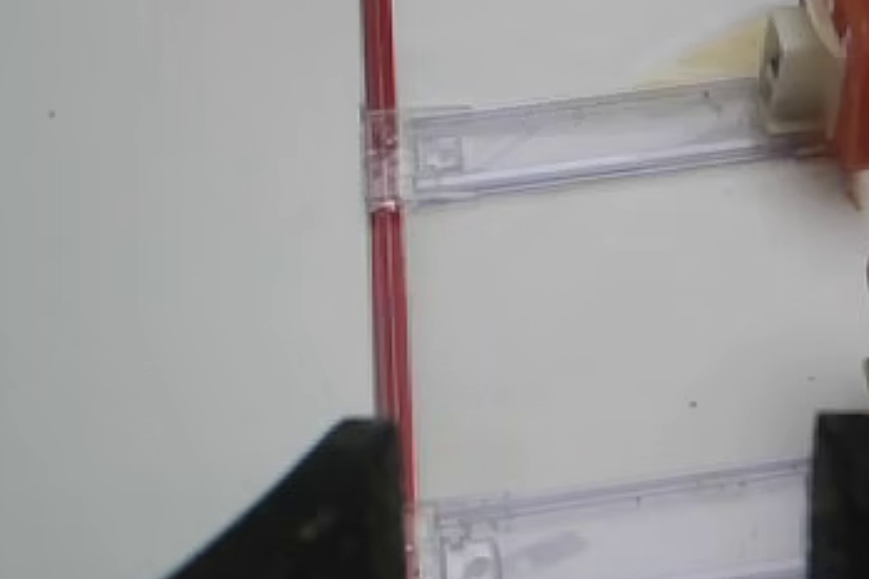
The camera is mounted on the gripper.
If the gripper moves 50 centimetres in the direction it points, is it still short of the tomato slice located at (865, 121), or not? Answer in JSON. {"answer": false}
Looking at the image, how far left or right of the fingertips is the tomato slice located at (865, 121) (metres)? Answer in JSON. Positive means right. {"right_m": 0.080}
